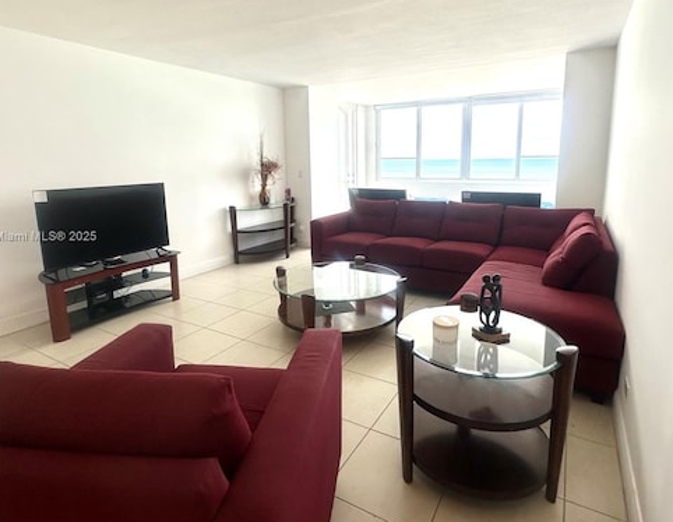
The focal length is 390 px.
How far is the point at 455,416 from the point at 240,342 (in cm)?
186

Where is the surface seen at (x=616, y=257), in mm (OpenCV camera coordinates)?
(1769, -25, 2357)

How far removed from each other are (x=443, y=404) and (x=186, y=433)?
116 centimetres

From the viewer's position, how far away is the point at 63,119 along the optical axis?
3.39 m

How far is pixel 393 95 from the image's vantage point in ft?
21.7

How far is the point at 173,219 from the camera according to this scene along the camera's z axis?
4.48 m

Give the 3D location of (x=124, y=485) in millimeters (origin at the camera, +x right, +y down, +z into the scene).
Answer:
(-405, 430, 809)

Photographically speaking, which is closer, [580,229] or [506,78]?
[580,229]

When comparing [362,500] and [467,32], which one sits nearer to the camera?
[362,500]

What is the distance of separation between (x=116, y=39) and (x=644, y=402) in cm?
426

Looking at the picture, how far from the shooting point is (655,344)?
139 cm

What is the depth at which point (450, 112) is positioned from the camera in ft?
24.1

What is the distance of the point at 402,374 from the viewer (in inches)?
63.2

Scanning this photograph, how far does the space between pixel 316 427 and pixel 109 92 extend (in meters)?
3.84

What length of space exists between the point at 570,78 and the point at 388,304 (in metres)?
3.09

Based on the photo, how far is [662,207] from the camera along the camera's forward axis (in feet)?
4.78

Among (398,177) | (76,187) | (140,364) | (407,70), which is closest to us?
(140,364)

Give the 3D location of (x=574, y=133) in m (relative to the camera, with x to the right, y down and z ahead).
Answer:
(2.55, -1.37, 3.95)

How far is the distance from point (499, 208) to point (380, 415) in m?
2.63

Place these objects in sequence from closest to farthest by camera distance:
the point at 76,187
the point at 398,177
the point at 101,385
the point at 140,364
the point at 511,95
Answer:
the point at 101,385
the point at 140,364
the point at 76,187
the point at 511,95
the point at 398,177

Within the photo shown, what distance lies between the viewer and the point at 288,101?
18.4 ft

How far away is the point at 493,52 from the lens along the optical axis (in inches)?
147

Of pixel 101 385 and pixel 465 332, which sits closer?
pixel 101 385
